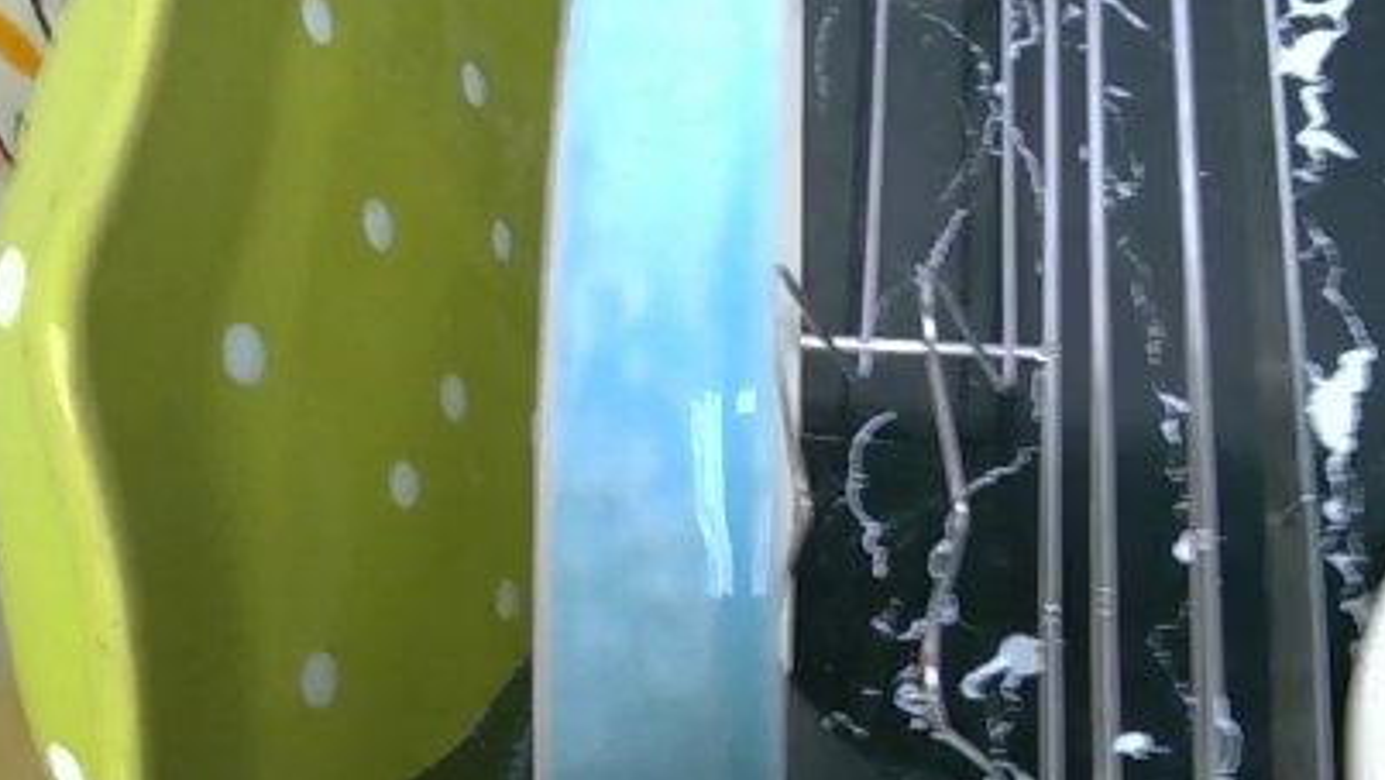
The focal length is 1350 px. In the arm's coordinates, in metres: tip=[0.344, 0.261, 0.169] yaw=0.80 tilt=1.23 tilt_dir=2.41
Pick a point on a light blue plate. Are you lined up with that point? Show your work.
Light blue plate: pixel (661, 479)
Spot straight below the gripper: (647, 677)
Gap right in the image: about 0.008 m
Gap up in the image: about -0.003 m
Image right, in the arm's axes = (cos(yaw), sin(yaw)) = (cos(0.80), sin(0.80)) = (0.697, 0.717)
Image up, in the arm's axes = (-sin(yaw), cos(yaw)) = (-0.717, 0.697)
Move = gap right * image right + gap up * image up = 0.008 * (0.697, 0.717) + (-0.003) * (-0.717, 0.697) = (0.008, 0.004) m
Goal = tip + move = (0.344, 0.261) + (0.008, 0.004) = (0.352, 0.265) m
Length of the move = sqrt(0.008^2 + 0.004^2) = 0.009 m
Lined up (within 0.02 m)? 0.009 < 0.02, so yes
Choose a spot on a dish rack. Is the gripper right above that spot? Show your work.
Dish rack: pixel (1018, 163)
Spot straight below the gripper: (647, 677)
Gap right in the image: about 0.078 m
Gap up in the image: about 0.164 m
Image right, in the arm's axes = (cos(yaw), sin(yaw)) = (cos(0.80), sin(0.80)) = (0.697, 0.717)
Image up, in the arm's axes = (-sin(yaw), cos(yaw)) = (-0.717, 0.697)
Move = gap right * image right + gap up * image up = 0.078 * (0.697, 0.717) + 0.164 * (-0.717, 0.697) = (-0.063, 0.170) m
Goal = tip + move = (0.344, 0.261) + (-0.063, 0.170) = (0.281, 0.431) m
Length of the move = sqrt((-0.063)^2 + 0.170^2) = 0.181 m
Lined up (within 0.02 m)? 0.181 >= 0.02, so no
